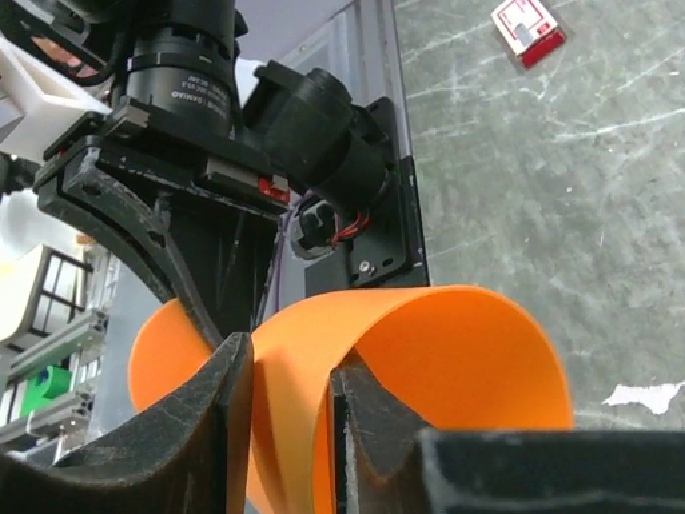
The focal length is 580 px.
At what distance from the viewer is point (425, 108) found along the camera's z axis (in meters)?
0.54

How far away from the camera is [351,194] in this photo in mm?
496

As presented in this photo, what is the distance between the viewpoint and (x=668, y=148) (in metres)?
0.37

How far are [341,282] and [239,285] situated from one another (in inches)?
9.61

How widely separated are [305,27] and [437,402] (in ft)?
2.10

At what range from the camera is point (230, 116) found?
277mm

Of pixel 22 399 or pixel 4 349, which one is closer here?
pixel 22 399

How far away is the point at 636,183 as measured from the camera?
1.241ft

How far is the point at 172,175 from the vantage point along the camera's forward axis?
24.3cm

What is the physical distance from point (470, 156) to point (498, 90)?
6.3 centimetres

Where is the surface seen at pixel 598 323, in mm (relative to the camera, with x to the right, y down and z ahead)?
(155, 41, 355)

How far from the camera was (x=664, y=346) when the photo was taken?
0.33 metres

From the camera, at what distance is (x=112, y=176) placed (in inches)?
8.78

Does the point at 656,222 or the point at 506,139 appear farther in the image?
the point at 506,139

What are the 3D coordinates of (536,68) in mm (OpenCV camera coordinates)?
(154, -150, 474)

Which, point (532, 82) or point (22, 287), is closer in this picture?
point (532, 82)

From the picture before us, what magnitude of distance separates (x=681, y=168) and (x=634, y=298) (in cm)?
8.7

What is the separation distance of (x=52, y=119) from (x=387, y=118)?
37.5 centimetres

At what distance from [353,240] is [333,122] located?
0.12m

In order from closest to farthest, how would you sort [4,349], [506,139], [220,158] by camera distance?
[220,158] < [506,139] < [4,349]

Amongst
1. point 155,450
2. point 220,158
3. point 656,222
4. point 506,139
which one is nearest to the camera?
point 155,450

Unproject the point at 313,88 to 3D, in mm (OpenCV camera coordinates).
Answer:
(-22, -123, 428)

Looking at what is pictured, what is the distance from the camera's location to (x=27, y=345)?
223.0 cm
